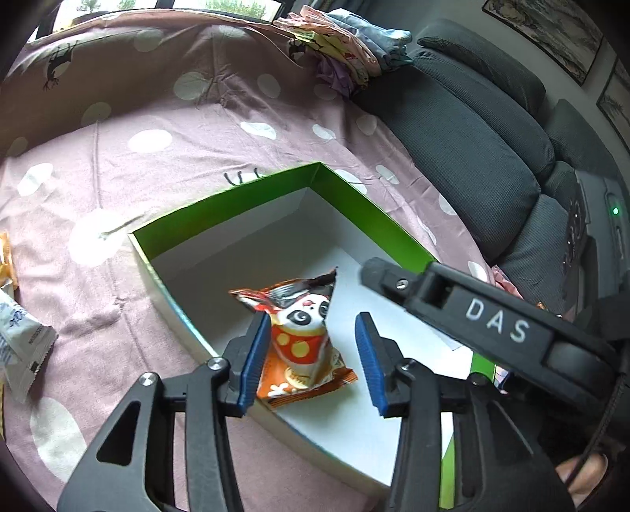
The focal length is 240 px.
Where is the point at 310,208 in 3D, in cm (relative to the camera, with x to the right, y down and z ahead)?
(-0.7, -5.7, 27.9)

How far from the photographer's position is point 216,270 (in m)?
0.20

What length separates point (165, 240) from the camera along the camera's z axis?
0.14 m

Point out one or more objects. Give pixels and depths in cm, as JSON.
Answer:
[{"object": "green-walled box", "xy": [366, 204], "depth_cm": 23.7}, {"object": "orange panda snack packet", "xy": [301, 346], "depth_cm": 13.6}]

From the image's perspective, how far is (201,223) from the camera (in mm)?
163

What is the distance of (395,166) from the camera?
578 millimetres

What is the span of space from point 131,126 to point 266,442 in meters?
0.45

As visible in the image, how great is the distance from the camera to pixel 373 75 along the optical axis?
0.62 meters

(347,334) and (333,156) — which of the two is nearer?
(347,334)

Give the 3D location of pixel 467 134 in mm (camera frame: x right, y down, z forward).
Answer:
(448, -364, 542)

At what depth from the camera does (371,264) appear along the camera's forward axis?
5.27 inches

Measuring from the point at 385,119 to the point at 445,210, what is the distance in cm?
31.9

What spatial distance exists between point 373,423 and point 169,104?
1.831 ft

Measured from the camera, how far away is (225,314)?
0.18 m

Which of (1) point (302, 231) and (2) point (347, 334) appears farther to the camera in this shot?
(1) point (302, 231)

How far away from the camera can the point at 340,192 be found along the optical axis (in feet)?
0.81

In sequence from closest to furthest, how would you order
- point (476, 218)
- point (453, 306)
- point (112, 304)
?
point (453, 306) < point (112, 304) < point (476, 218)

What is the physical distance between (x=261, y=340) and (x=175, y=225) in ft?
0.33
